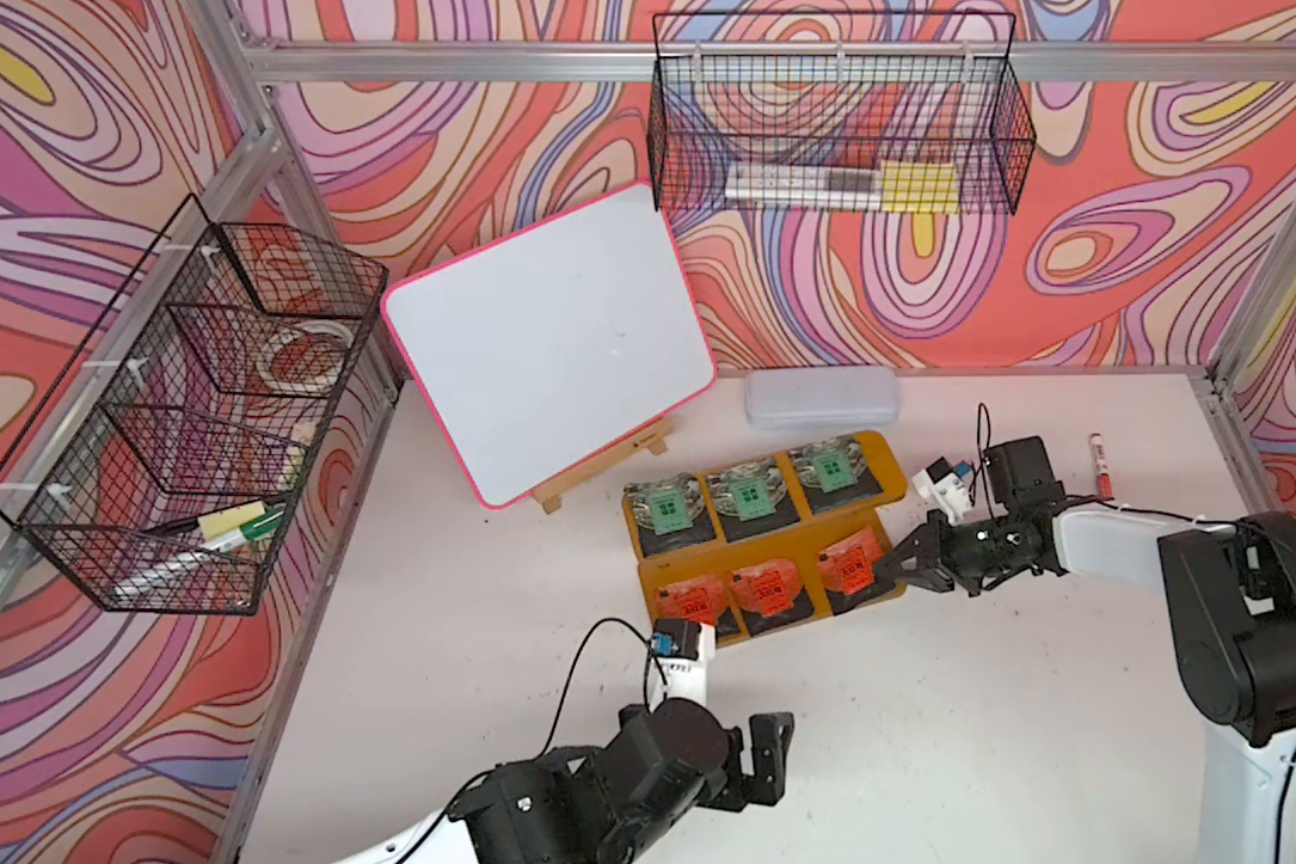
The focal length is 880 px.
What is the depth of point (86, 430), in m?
0.667
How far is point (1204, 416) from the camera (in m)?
1.197
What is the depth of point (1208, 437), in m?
1.165
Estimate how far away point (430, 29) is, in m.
0.901
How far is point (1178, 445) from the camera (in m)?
1.145
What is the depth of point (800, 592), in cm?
99.5
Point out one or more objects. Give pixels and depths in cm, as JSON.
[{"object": "white plastic pencil case", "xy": [794, 397], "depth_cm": 120.7}, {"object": "pink framed whiteboard", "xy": [510, 339], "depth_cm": 91.4}, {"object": "wooden whiteboard easel stand", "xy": [550, 497], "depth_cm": 104.2}, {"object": "tape roll in basket", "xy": [314, 355], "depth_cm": 88.6}, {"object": "yellow sticky notes block", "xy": [901, 182], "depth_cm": 93.0}]
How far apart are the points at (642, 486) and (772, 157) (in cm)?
41.9
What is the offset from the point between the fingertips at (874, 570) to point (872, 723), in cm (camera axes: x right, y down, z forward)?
-1.1, 15.0, -6.8
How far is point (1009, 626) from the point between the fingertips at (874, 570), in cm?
16.6
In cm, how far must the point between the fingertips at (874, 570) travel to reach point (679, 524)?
23.7
